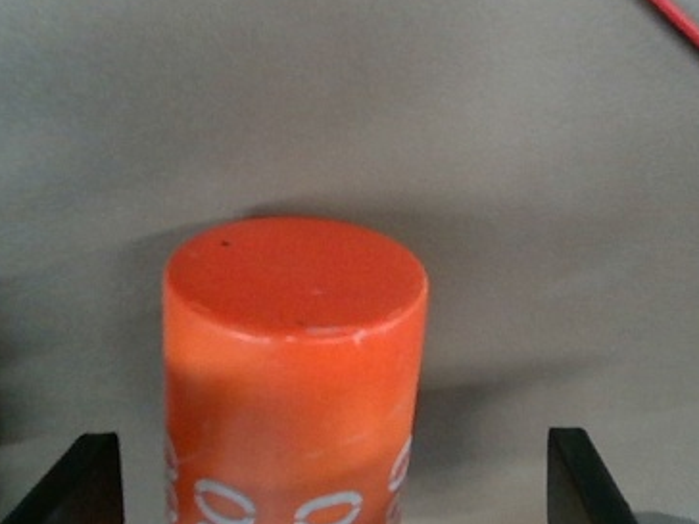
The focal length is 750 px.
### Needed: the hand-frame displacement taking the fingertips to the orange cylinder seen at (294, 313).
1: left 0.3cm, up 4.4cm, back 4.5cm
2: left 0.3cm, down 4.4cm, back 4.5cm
1

